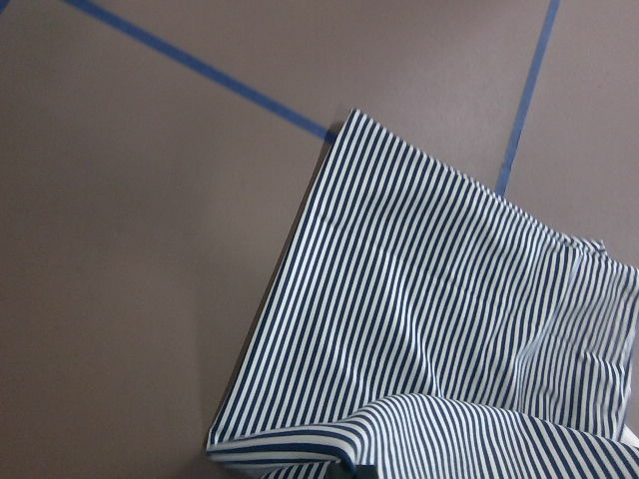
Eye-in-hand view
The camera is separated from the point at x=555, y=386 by 363 mm.
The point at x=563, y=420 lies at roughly 357 mm from the camera.
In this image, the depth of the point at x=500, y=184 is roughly 390 mm.
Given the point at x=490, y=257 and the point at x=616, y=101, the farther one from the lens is the point at x=616, y=101.
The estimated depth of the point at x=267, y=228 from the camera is 335 mm.
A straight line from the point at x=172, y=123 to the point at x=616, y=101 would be 409 mm long.
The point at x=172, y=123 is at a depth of 333 mm.
